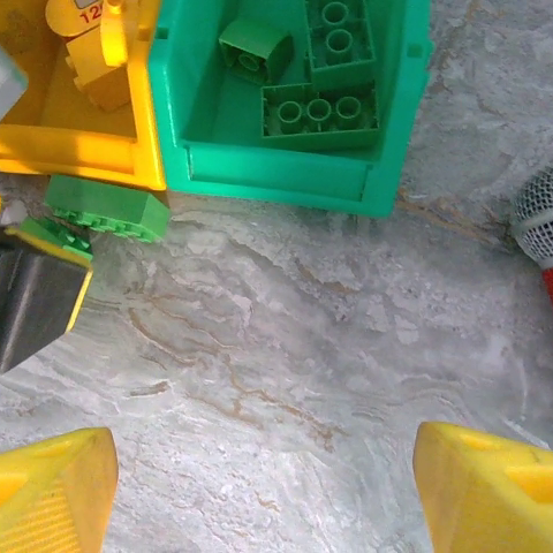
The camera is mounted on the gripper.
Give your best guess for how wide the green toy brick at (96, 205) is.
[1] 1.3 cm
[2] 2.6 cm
2
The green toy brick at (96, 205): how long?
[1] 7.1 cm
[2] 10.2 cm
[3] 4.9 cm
1
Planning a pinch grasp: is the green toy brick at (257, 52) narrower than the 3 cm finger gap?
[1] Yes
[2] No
2
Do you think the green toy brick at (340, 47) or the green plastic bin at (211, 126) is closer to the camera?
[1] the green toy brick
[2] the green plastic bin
1
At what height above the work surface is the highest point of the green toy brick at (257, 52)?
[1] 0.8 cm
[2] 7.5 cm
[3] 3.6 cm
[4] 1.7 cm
3
